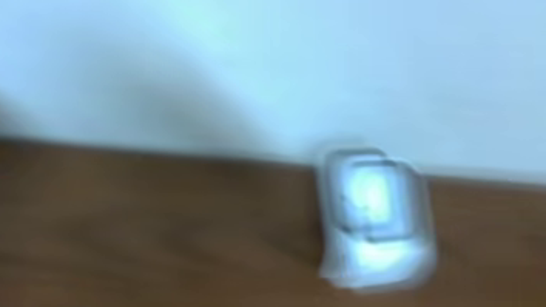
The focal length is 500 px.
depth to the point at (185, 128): 55.1 cm.
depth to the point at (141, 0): 41.9 cm.
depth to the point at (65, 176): 54.2 cm.
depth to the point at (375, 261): 48.5 cm.
